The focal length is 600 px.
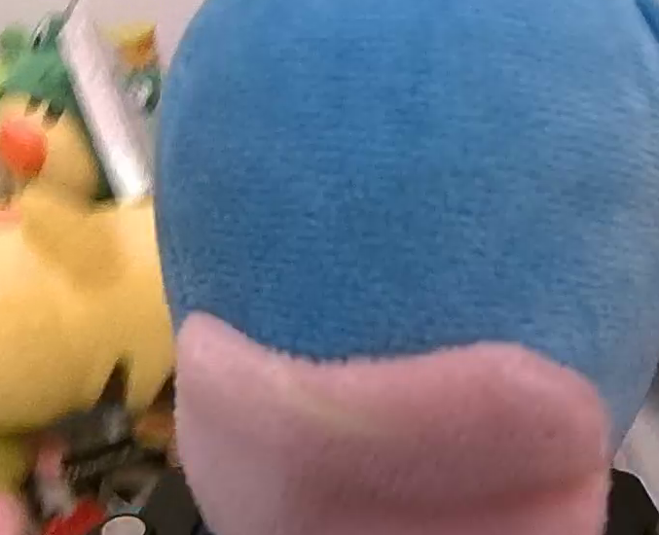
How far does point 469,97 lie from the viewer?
6.2 cm

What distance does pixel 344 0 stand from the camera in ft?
0.216

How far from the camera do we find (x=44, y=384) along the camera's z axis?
0.912 ft

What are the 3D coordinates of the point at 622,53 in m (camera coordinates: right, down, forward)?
(0.035, -0.026, 0.062)

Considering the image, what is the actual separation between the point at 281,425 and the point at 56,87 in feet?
1.233

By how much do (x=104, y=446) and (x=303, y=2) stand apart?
0.369 m

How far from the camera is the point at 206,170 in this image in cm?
7.0

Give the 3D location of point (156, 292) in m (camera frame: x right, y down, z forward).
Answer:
(-0.089, 0.013, 0.297)

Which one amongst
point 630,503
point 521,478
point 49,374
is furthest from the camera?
point 49,374

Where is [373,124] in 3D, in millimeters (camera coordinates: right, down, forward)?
(5, -15, 63)

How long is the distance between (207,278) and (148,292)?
0.238m

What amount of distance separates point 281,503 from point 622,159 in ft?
0.186

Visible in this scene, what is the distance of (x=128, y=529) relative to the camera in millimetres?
85

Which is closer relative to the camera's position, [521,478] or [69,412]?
[521,478]

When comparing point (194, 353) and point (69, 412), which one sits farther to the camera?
point (69, 412)

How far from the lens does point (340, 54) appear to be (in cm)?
6.5

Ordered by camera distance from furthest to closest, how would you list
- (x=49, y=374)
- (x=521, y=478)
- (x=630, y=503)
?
1. (x=49, y=374)
2. (x=630, y=503)
3. (x=521, y=478)

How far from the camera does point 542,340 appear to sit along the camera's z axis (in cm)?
6.1

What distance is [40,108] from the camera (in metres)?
0.364

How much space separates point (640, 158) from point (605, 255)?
13 mm

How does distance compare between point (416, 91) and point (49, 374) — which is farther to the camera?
point (49, 374)

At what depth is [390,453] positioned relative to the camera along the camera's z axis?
6.0 cm
